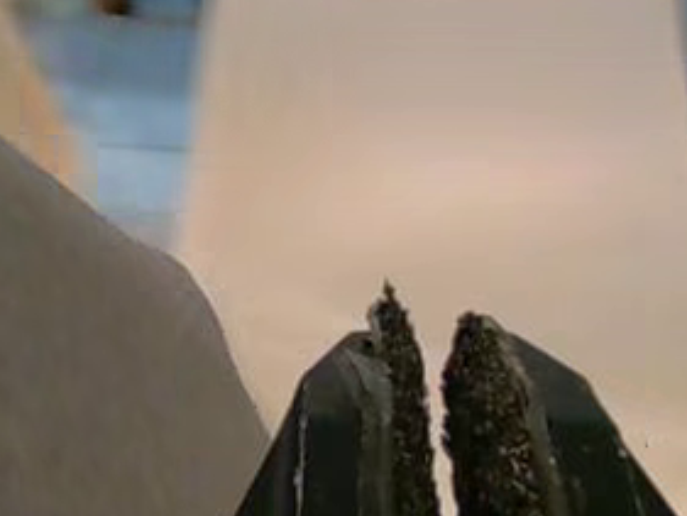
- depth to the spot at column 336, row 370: 9 centimetres
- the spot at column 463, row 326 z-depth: 11 centimetres
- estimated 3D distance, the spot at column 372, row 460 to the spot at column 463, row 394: 2 centimetres
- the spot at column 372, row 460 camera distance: 8 centimetres
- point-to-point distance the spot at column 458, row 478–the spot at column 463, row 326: 2 centimetres
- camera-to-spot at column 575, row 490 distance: 8 centimetres
